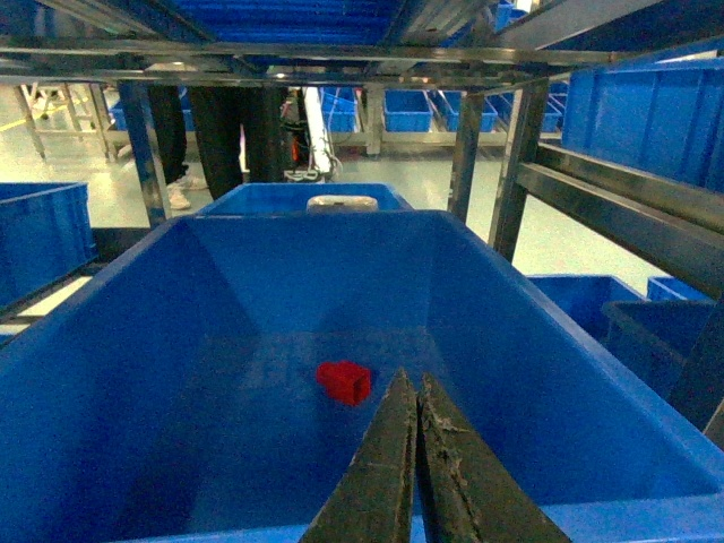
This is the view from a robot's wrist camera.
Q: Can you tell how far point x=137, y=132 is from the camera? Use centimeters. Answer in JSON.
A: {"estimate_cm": 87.7}
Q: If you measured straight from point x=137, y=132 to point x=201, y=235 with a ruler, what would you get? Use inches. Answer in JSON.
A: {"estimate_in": 17.9}
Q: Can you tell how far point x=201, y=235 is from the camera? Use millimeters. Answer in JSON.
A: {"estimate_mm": 568}
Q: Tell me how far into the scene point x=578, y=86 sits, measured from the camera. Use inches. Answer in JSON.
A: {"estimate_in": 36.8}
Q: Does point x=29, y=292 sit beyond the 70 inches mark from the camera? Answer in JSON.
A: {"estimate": false}
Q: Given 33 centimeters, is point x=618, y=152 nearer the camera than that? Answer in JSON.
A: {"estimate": false}
